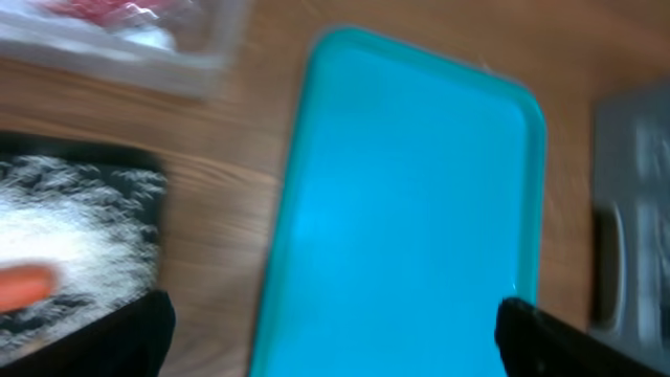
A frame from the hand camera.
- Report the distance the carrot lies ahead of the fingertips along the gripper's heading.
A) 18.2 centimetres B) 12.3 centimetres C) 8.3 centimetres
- B
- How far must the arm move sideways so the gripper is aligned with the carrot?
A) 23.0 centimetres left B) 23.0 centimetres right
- A
